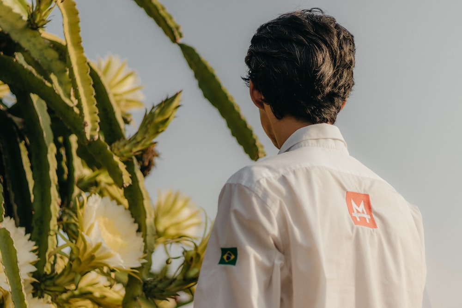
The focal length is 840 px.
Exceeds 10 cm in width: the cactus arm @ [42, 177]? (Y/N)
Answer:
N
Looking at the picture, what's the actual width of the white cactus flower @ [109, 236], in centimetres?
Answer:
~16.5 cm
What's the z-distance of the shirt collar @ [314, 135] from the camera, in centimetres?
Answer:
~150.4 cm
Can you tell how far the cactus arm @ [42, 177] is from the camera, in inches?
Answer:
~71.3 in
